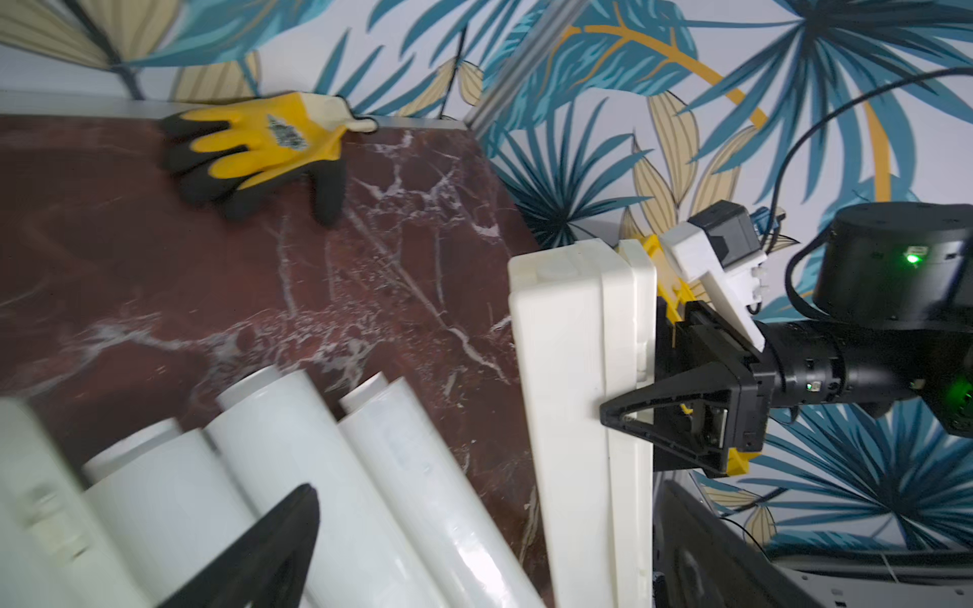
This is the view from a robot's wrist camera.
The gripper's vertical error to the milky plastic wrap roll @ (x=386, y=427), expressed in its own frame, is 12 cm down.
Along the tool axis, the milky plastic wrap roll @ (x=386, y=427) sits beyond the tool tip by 14 cm.
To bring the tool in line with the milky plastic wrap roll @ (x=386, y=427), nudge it left.
